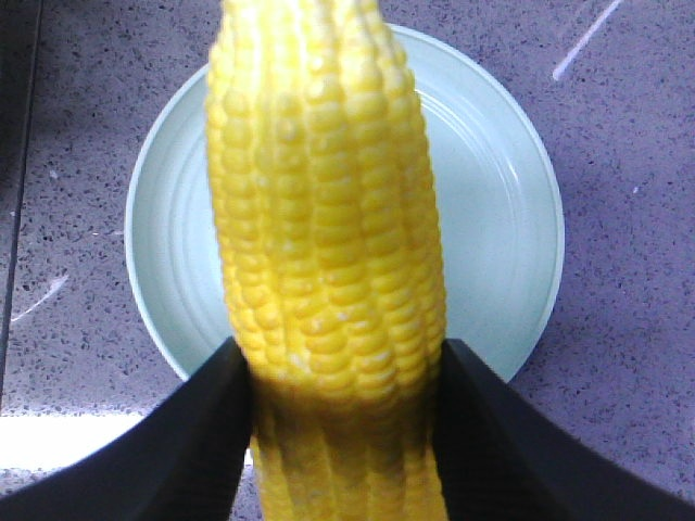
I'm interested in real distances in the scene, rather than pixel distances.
<question>What's the length of the vector from pixel (257, 331) to pixel (95, 78)?</question>
<answer>~23cm</answer>
<question>Check whether the distance from the camera to pixel (101, 125) is below 10cm.</question>
<answer>no</answer>
<question>What is the distance between pixel (101, 125) and pixel (88, 351), measured point to point?</question>
<answer>~11cm</answer>
<question>Depth to pixel (386, 279), please.</question>
<answer>~10cm</answer>
